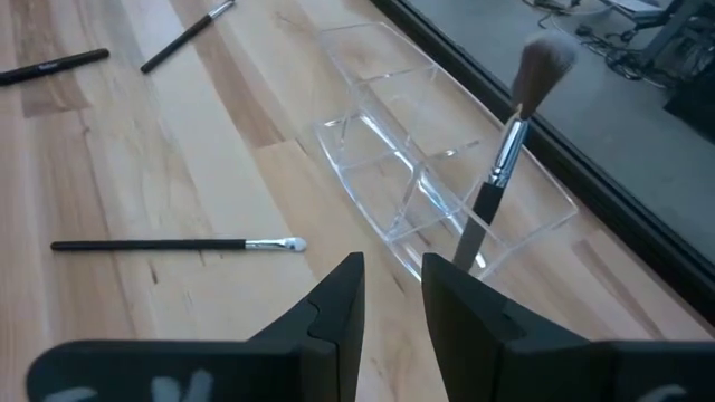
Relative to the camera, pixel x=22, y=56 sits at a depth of 0.288 meters.
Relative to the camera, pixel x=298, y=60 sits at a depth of 0.348 meters.
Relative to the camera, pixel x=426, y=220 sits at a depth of 0.258 meters.
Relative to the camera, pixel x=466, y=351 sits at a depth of 0.073 meters.
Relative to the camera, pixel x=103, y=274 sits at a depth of 0.198 meters.
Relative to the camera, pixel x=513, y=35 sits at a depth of 2.275 meters.
